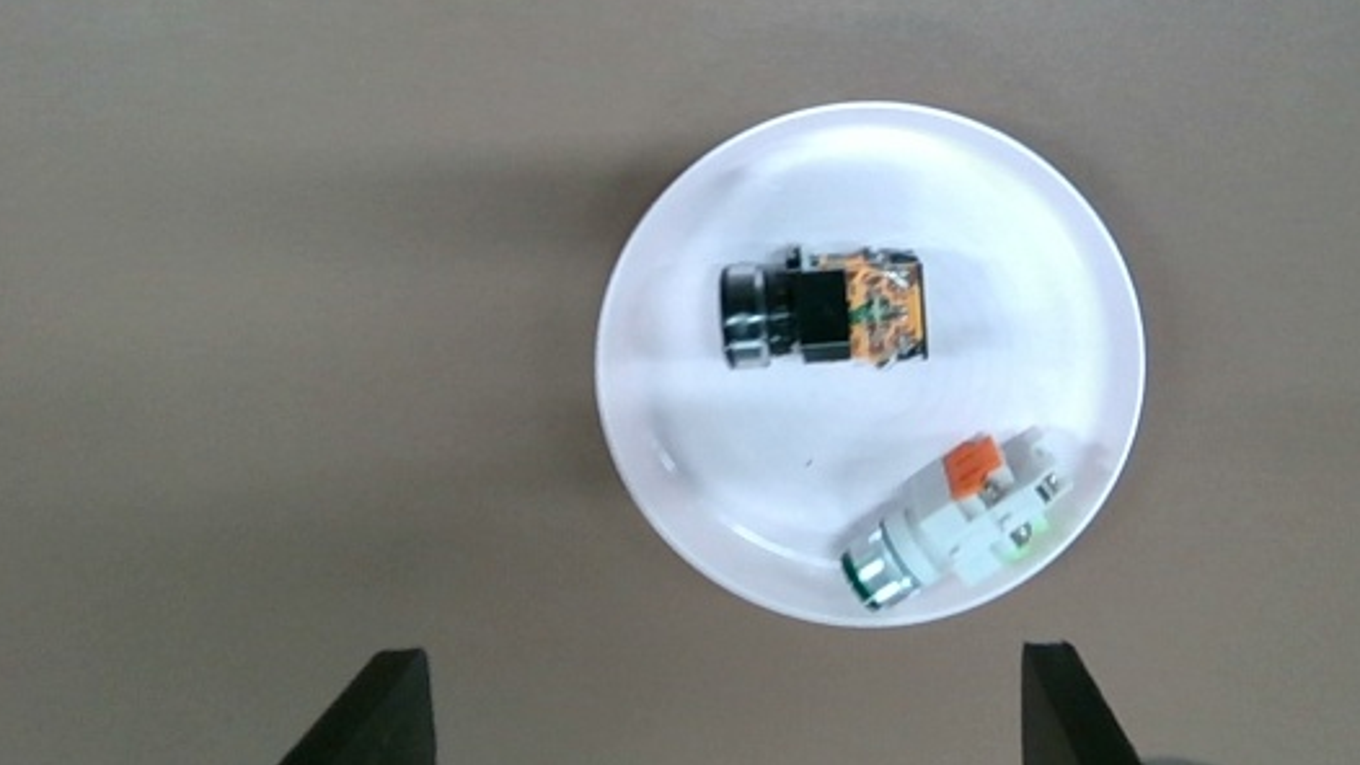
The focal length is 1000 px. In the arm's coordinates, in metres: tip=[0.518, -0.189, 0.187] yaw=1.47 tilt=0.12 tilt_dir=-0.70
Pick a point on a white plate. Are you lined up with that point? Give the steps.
White plate: at (761, 469)
Where the gripper would land: (791, 351)
Offset right in the picture ≈ -0.012 m
Offset up in the picture ≈ -0.044 m
Picture right, in the arm's axes = (cos(yaw), sin(yaw)) = (cos(1.47), sin(1.47)) = (0.101, 0.995)
Picture up, in the arm's axes = (-sin(yaw), cos(yaw)) = (-0.995, 0.101)
Move = offset right × picture right + offset up × picture up = -0.012 × (0.101, 0.995) + (-0.044) × (-0.995, 0.101) = (0.043, -0.016) m
Goal = tip + move = (0.518, -0.189) + (0.043, -0.016) = (0.561, -0.205) m
Distance to move = √(0.043² + (-0.016)²) = 0.046 m
Lined up (within 0.02 m)? 0.046 ≥ 0.02, so no
